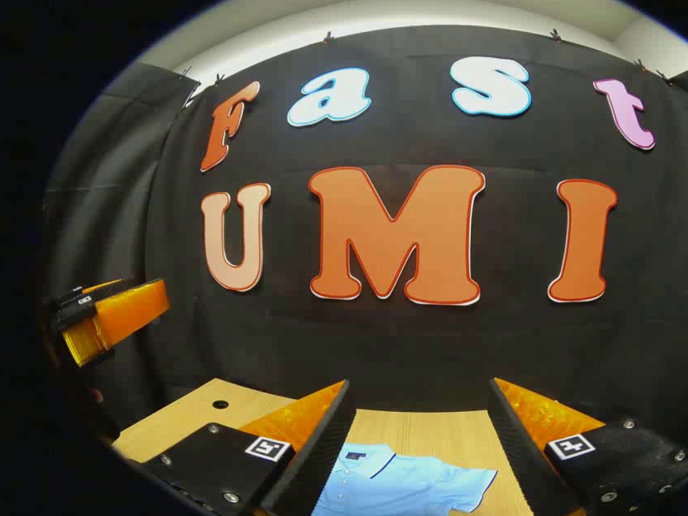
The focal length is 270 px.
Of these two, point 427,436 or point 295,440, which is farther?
point 427,436

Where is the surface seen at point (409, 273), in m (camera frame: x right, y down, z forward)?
(0.130, 0.034, 0.511)

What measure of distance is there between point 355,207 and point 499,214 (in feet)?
0.954

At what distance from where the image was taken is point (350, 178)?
0.535m

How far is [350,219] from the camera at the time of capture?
534 mm

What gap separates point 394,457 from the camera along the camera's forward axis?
381 millimetres

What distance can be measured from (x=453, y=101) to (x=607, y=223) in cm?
48.2

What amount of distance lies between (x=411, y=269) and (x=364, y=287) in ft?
0.354

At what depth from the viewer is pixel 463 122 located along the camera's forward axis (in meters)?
0.463

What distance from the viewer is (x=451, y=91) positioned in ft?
1.537

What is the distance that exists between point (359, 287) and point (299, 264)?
15.1cm

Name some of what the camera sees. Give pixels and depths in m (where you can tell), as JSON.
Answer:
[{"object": "wooden table", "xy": [432, 431], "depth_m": 0.460}, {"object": "shirt", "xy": [391, 498]}]

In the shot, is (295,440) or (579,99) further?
(579,99)

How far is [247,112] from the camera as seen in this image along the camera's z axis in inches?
25.92

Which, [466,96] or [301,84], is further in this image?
[301,84]

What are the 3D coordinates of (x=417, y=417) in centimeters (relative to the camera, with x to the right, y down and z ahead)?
(15.6, 45.8, 53.2)

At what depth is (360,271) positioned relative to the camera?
54.3cm

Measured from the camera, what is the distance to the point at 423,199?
1.589 ft
